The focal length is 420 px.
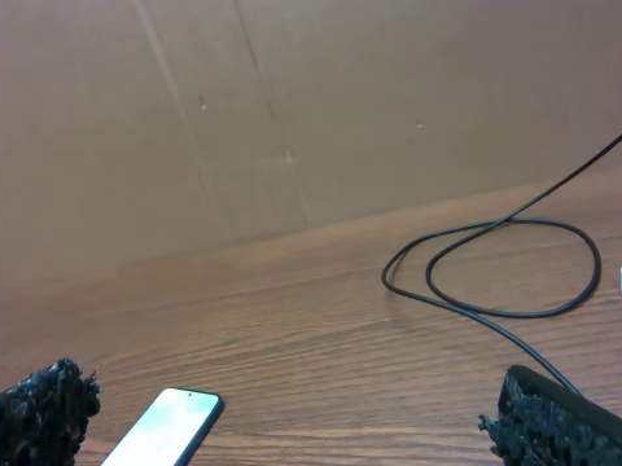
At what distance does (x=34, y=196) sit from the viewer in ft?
2.44

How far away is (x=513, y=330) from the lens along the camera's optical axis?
351 mm

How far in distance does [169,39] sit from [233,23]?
0.10m

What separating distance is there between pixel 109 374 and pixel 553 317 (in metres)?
0.46

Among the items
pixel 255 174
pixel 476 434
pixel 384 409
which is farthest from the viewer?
pixel 255 174

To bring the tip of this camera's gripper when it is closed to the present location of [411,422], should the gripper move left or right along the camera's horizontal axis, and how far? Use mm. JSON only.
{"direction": "right", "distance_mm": 75}

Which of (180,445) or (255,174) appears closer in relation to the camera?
(180,445)

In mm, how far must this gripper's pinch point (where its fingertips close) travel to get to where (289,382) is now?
297

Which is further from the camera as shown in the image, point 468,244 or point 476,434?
point 468,244

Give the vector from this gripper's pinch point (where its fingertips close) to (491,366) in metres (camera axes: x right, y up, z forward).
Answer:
(0.141, -0.068, 0.230)

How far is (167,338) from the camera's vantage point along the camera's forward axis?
50.2cm

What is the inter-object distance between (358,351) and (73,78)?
59.3cm

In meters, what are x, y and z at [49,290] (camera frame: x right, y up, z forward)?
(-0.496, -0.109, 0.777)

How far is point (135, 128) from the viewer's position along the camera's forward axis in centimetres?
65.1

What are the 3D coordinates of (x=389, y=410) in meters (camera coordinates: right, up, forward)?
(0.059, -0.134, 0.317)

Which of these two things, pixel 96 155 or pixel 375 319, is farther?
pixel 96 155

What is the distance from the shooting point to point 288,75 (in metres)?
0.58

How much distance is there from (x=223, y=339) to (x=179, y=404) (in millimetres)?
98

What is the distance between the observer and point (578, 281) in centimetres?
37.9

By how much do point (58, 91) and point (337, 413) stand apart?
64.2 cm

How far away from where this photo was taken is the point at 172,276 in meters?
0.66

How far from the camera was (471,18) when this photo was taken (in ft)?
1.67

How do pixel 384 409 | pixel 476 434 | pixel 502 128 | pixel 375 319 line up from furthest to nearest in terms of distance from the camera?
pixel 502 128
pixel 375 319
pixel 384 409
pixel 476 434

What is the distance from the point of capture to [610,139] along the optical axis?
0.54 meters

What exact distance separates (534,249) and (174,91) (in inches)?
20.47

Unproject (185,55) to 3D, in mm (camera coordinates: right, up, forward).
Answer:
(-178, 253, 588)

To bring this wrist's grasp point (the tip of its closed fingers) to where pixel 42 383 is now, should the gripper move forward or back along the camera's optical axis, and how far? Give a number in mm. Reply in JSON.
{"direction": "back", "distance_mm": 18}
